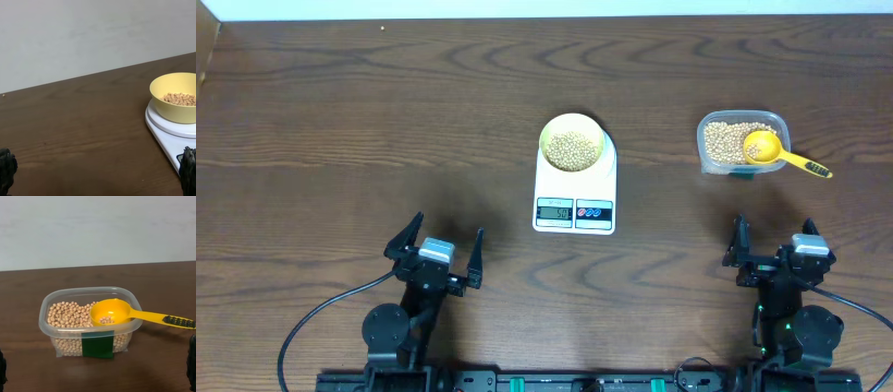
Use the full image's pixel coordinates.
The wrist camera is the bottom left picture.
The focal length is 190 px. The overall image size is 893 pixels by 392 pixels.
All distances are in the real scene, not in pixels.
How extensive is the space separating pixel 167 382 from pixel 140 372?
0.038 meters

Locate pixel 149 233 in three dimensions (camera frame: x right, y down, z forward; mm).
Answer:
(161, -190, 590)

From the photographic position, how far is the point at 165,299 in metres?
0.449

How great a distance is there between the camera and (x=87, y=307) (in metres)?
0.338

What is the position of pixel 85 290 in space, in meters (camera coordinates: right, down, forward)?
(-0.023, -0.006, 0.340)

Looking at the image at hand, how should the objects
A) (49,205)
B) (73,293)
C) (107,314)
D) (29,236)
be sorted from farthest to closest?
(29,236)
(49,205)
(73,293)
(107,314)

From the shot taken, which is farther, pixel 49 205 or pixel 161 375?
pixel 49 205

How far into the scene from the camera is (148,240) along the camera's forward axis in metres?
0.601

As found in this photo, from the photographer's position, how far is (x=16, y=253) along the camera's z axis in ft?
1.850

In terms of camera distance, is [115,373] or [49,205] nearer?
[115,373]

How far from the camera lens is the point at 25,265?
1.928ft

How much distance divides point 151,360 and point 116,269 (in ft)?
1.153

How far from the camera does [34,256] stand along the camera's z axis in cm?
57.7

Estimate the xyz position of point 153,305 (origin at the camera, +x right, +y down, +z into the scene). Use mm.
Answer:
(124, 26, 425)

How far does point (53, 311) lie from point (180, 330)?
0.239 meters

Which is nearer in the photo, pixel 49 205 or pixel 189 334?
pixel 189 334

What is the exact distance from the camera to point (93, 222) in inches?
21.59

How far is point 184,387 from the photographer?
25.7cm

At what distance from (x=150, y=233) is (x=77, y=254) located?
0.240 metres

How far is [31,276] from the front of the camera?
21.75 inches

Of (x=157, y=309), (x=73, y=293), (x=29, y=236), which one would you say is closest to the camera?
(x=73, y=293)

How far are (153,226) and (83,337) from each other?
465mm

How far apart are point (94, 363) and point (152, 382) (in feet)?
0.289
